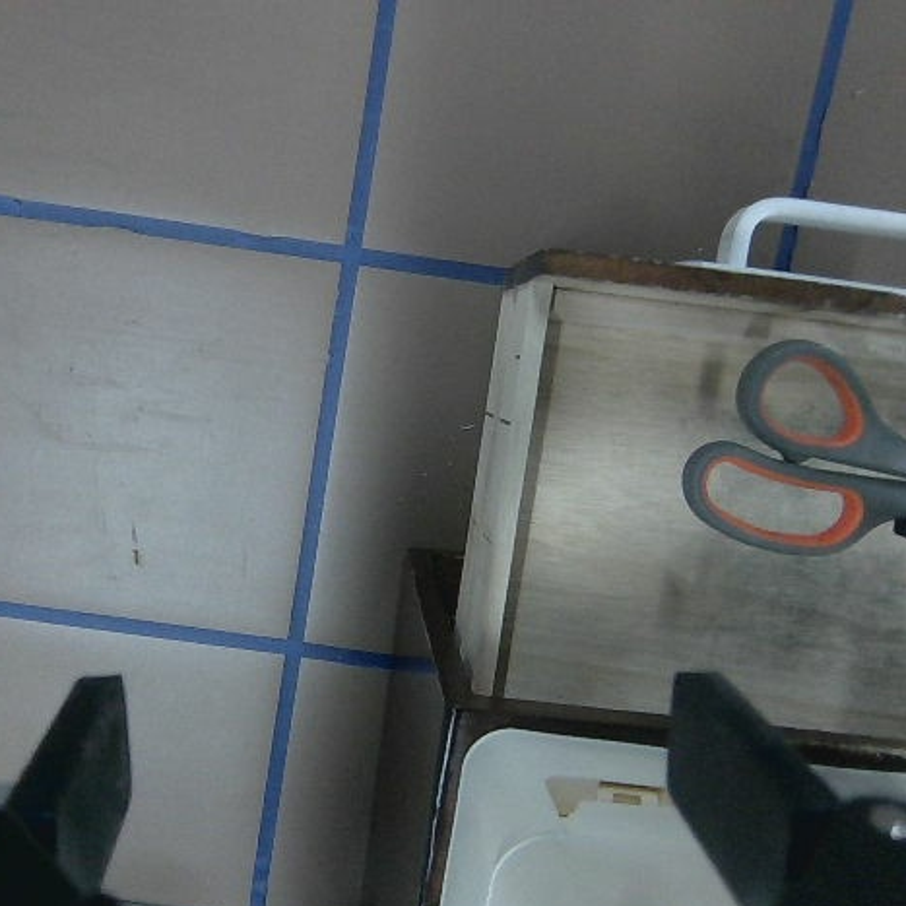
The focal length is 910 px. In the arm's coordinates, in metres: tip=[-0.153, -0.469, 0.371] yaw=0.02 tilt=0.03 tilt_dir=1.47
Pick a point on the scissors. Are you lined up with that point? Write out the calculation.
Scissors: pixel (864, 441)
Going straight down, the gripper lands at: (366, 414)
Gap right in the picture ≈ 0.203 m
Gap up in the picture ≈ 0.003 m
Picture right, in the arm's axes = (cos(yaw), sin(yaw)) = (cos(0.02), sin(0.02)) = (1.000, 0.020)
Picture up, in the arm's axes = (-sin(yaw), cos(yaw)) = (-0.020, 1.000)
Move = gap right × picture right + gap up × picture up = 0.203 × (1.000, 0.020) + 0.003 × (-0.020, 1.000) = (0.203, 0.007) m
New position = tip + move = (-0.153, -0.469) + (0.203, 0.007) = (0.050, -0.462) m
Length of the move = √(0.203² + 0.007²) = 0.203 m
Lined up (within 0.02 m)? 0.203 ≥ 0.02, so no
